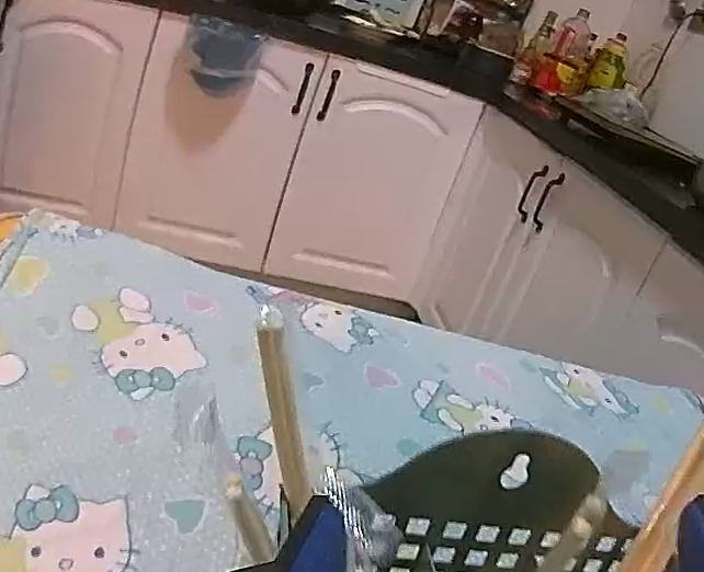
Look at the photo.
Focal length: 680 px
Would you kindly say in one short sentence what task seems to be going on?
The gripper seems to be handling slim wooden sticks or utensils at a perforated holder.
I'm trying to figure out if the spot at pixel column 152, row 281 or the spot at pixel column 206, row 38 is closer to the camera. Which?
the spot at pixel column 152, row 281
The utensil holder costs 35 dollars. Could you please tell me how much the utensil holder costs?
35 dollars
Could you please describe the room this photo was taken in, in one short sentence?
It is a kitchen with fitted cupboards and a worktop with bottles on it.
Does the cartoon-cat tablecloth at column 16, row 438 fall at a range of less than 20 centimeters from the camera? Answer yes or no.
no
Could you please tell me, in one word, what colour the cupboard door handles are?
Black
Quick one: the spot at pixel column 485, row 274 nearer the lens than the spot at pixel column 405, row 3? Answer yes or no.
yes
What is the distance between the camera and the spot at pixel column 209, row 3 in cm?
approximately 142 centimeters
